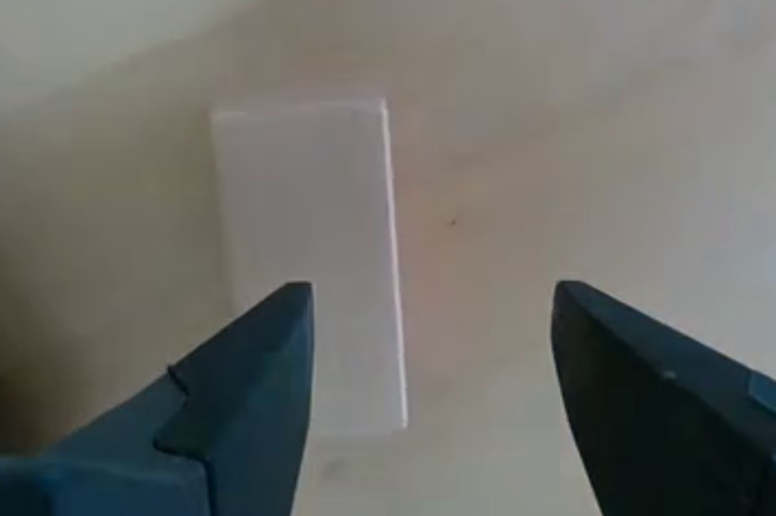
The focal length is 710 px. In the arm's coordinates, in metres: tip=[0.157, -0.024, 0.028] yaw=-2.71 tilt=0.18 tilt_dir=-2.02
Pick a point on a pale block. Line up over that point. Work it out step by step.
Pale block: pixel (306, 266)
Spot straight below the gripper: (380, 243)
Error right in the picture: about -0.016 m
Error up in the picture: about -0.005 m
Picture right, in the arm's axes = (cos(yaw), sin(yaw)) = (cos(-2.71), sin(-2.71)) = (-0.908, -0.418)
Picture up, in the arm's axes = (-sin(yaw), cos(yaw)) = (0.418, -0.908)
Move = error right * picture right + error up * picture up = -0.016 * (-0.908, -0.418) + (-0.005) * (0.418, -0.908) = (0.012, 0.011) m
New position = tip + move = (0.157, -0.024) + (0.012, 0.011) = (0.169, -0.013) m
Length of the move = sqrt(0.012^2 + 0.011^2) = 0.016 m
Lined up before moving (within 0.02 m)? 0.016 < 0.02, so yes
